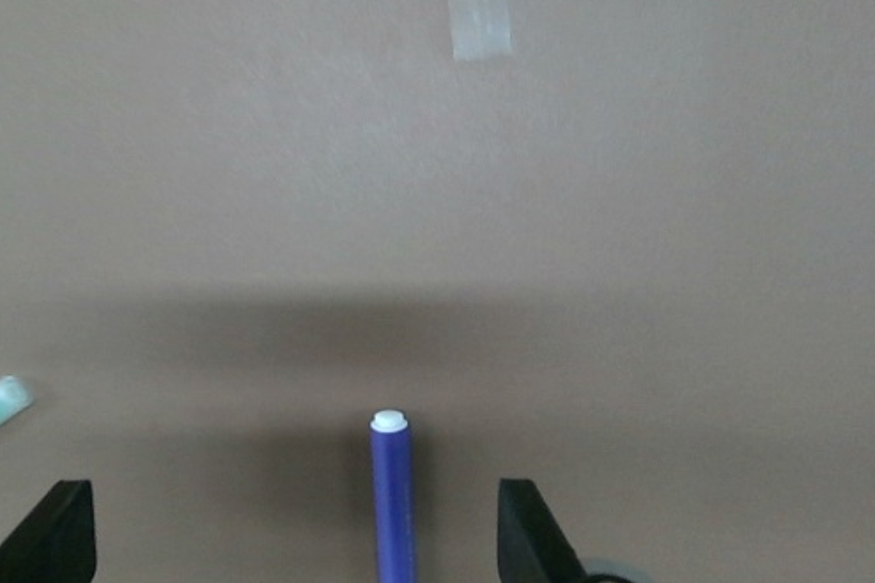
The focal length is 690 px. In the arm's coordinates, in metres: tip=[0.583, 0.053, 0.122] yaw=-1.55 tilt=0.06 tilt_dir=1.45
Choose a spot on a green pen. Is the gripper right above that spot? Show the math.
Green pen: at (2, 401)
Going straight down, the gripper lands at: (333, 360)
Error right in the picture ≈ -0.142 m
Error up in the picture ≈ -0.016 m
Picture right, in the arm's axes = (cos(yaw), sin(yaw)) = (cos(-1.55), sin(-1.55)) = (0.021, -1.000)
Picture up, in the arm's axes = (-sin(yaw), cos(yaw)) = (1.000, 0.021)
Move = error right × picture right + error up × picture up = -0.142 × (0.021, -1.000) + (-0.016) × (1.000, 0.021) = (-0.019, 0.142) m
Goal = tip + move = (0.583, 0.053) + (-0.019, 0.142) = (0.564, 0.195) m
Distance to move = √((-0.019)² + 0.142²) = 0.143 m
Lined up (within 0.02 m)? 0.143 ≥ 0.02, so no
